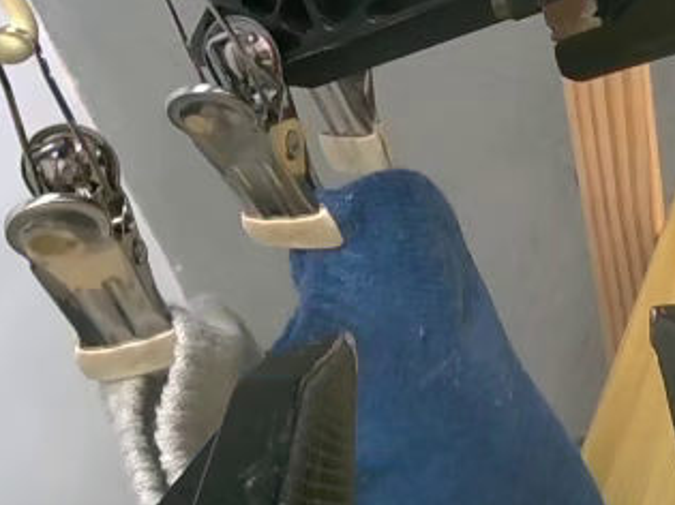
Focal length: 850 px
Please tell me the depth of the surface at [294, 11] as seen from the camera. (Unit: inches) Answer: 6.4 in from the camera.
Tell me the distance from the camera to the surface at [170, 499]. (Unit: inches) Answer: 2.9 in, roughly.
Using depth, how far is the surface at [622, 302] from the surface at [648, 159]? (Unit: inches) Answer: Estimated: 3.7 in.
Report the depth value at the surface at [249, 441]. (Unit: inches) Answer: Roughly 3.0 in from the viewpoint.
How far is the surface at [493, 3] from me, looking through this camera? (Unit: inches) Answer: I'd estimate 6.0 in.
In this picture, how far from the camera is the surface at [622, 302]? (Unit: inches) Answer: Depth: 18.9 in.
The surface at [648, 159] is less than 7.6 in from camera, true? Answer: No.
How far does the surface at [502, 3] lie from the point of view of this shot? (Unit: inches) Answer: Around 6.0 in.
